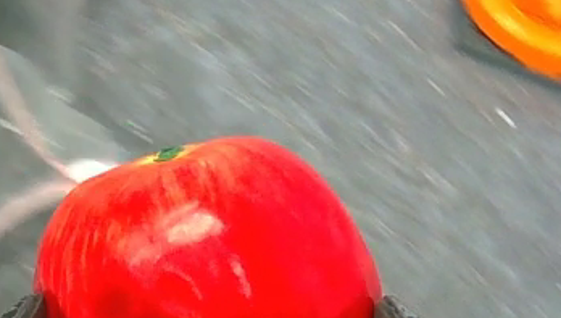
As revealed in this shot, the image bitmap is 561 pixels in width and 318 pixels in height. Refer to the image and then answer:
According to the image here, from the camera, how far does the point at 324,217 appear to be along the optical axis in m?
0.14

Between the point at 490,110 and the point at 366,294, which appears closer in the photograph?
the point at 366,294

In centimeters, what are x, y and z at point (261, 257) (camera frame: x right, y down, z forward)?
(-0.4, 1.8, 12.8)

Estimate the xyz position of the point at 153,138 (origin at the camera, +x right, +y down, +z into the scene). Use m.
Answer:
(-0.070, -0.011, 0.380)

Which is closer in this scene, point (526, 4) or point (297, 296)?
point (297, 296)

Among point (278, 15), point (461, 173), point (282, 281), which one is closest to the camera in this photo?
point (282, 281)

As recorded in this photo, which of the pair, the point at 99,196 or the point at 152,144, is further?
the point at 152,144

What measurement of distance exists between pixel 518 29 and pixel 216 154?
439 millimetres

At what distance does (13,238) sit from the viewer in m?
0.31

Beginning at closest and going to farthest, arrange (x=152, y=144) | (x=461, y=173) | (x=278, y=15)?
(x=152, y=144) < (x=461, y=173) < (x=278, y=15)

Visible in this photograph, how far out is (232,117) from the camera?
0.41 m

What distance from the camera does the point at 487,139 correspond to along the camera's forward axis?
0.49 meters

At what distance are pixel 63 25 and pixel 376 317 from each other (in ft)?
1.04

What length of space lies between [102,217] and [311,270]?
4.2 cm

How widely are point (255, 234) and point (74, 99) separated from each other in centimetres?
27.2

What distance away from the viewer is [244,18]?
1.541 ft

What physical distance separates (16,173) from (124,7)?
0.15m

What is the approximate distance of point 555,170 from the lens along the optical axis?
1.623ft

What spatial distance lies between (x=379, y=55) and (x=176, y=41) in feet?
0.48

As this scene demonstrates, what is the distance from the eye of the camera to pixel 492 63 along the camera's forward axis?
0.54m

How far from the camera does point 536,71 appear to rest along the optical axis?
0.54 metres

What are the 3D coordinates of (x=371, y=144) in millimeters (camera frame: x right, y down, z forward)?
(55, -8, 441)

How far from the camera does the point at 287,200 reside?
139 millimetres
